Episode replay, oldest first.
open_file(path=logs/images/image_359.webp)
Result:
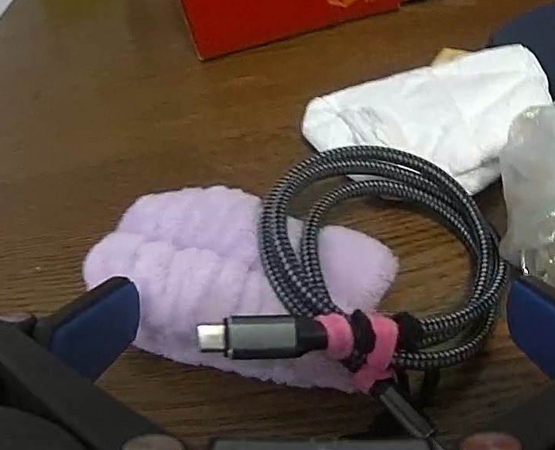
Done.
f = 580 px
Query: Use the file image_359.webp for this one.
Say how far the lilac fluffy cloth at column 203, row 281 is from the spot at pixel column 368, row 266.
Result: Somewhere around 5.2 cm.
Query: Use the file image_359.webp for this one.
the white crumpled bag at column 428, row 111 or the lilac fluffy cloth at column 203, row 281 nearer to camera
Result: The lilac fluffy cloth, I think.
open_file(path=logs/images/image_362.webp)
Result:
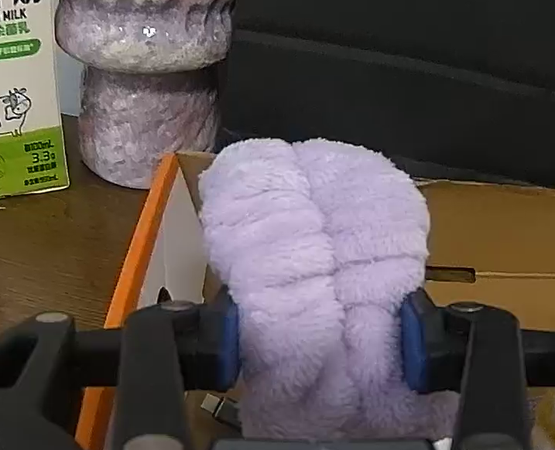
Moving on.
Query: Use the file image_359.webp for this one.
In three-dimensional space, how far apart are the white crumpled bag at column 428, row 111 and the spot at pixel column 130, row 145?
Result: Around 16.0 cm, point to point.
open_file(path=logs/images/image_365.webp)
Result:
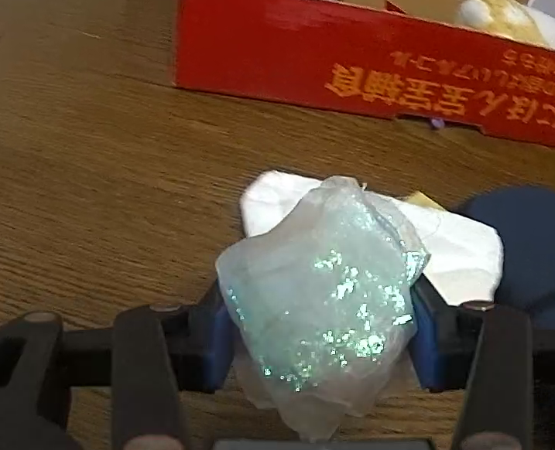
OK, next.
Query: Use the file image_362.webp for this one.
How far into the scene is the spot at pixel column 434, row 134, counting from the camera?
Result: It's roughly 33.4 cm from the lens.
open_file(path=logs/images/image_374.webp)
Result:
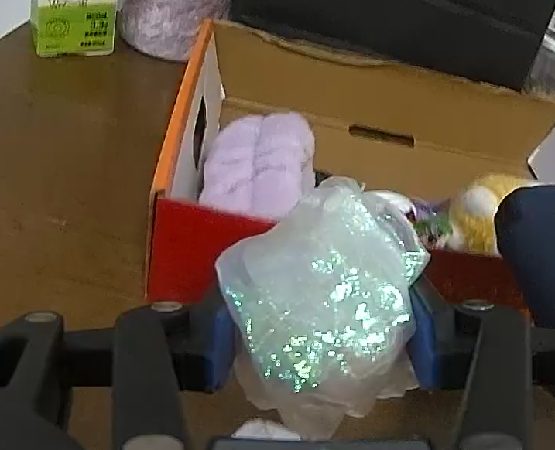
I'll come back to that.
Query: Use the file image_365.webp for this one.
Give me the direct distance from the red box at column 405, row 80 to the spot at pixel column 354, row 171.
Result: Looks like 6.1 cm.
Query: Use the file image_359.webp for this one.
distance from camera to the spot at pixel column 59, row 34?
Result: That's 43.5 cm.
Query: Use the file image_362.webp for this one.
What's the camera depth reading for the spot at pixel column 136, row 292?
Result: The depth is 22.4 cm.
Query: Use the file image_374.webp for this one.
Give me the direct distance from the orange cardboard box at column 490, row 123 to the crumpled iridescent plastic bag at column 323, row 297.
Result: I'd say 40.3 cm.
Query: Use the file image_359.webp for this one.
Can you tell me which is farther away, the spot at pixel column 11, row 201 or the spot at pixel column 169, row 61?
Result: The spot at pixel column 169, row 61, by depth.
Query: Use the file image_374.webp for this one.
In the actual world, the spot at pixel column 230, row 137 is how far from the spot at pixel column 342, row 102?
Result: Roughly 16.8 cm.
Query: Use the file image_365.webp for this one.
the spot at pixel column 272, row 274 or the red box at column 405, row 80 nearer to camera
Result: The spot at pixel column 272, row 274.
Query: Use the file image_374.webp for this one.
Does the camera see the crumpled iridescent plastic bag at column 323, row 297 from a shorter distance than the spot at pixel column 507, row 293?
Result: yes
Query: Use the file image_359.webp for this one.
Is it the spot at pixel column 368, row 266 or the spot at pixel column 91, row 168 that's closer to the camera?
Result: Closer: the spot at pixel column 368, row 266
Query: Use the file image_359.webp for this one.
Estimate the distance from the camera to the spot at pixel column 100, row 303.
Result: That's 12.8 cm.
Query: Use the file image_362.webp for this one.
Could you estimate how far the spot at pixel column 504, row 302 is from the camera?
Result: It's about 34.0 cm away.
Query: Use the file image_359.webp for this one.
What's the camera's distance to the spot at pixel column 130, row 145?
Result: I'd estimate 30.7 cm.
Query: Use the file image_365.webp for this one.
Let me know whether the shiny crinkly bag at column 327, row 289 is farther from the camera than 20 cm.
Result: no
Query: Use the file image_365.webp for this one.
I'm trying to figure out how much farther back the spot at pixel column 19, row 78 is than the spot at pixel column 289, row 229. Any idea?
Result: Depth difference is 16.5 cm.
